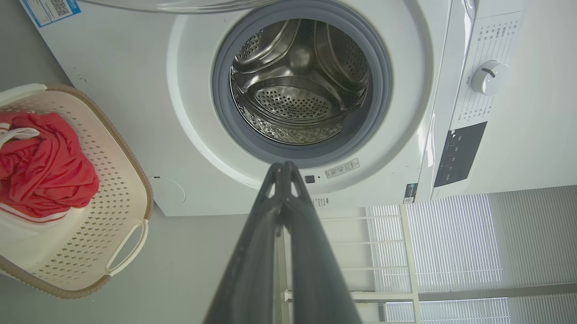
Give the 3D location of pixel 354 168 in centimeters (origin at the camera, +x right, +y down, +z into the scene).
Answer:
(16.2, 3.2, 52.2)

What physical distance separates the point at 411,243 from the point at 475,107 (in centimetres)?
169.2

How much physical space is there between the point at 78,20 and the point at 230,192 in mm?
461

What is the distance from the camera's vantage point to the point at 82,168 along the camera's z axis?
394mm

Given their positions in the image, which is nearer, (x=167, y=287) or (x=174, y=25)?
(x=174, y=25)

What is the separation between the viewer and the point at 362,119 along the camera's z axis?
454 millimetres

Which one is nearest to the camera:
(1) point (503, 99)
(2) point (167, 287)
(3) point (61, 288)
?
(3) point (61, 288)

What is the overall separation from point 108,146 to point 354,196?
0.548m

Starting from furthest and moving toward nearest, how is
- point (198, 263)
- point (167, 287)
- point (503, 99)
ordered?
point (198, 263)
point (167, 287)
point (503, 99)

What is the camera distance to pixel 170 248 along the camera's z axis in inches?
28.60

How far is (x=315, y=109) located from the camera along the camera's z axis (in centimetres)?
80.8

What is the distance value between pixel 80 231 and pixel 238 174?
34.3 cm

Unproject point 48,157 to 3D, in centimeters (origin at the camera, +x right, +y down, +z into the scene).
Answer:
(-37.3, 0.2, 32.5)

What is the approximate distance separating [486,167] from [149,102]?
2.529 ft

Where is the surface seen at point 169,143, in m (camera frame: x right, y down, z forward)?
(-0.271, -0.029, 0.505)

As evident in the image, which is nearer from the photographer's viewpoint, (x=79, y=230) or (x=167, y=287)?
(x=79, y=230)

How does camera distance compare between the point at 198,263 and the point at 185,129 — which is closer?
the point at 185,129

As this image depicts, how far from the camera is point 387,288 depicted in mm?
1787

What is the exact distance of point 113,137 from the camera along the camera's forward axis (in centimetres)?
41.1

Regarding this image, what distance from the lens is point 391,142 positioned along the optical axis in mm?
467

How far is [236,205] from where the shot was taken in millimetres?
610

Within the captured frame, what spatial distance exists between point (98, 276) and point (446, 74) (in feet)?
2.267

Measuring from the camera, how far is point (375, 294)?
179.5cm
